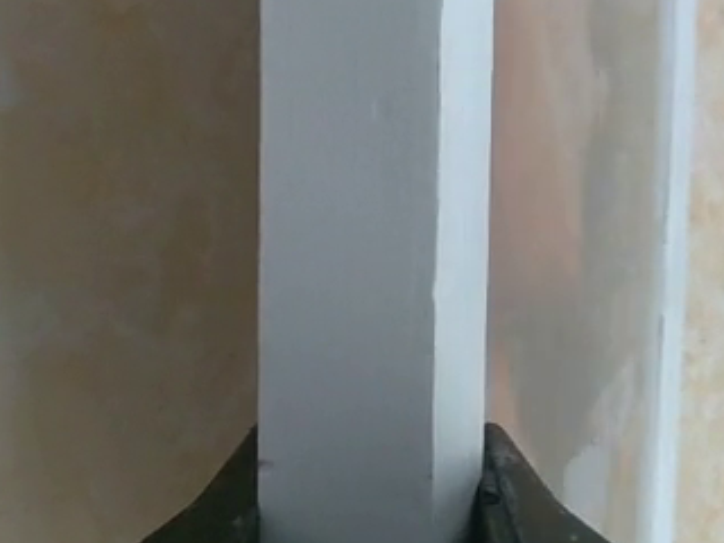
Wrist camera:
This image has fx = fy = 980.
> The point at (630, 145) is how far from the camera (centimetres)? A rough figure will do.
39
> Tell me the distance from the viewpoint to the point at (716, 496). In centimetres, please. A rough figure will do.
46
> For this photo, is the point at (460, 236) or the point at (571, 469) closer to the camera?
point at (460, 236)
